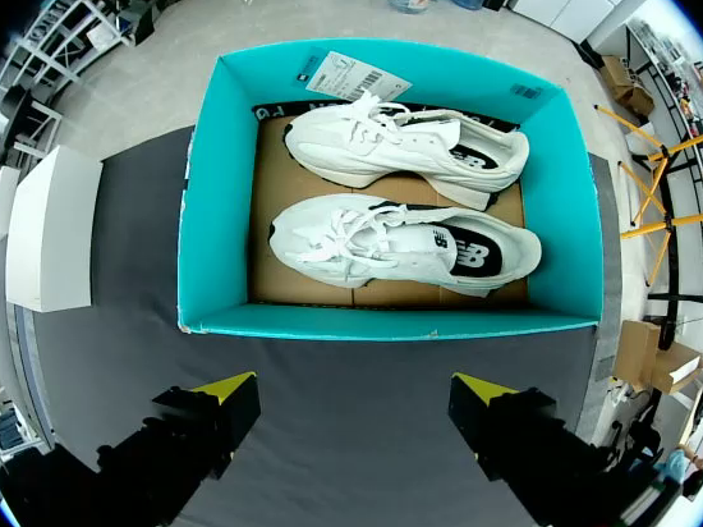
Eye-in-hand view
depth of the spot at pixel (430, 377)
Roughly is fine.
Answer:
33 centimeters
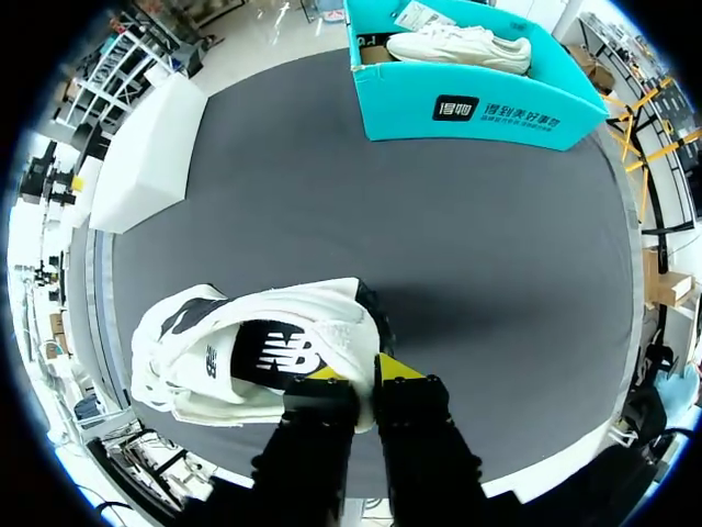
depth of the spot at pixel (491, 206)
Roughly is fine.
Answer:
30 centimeters
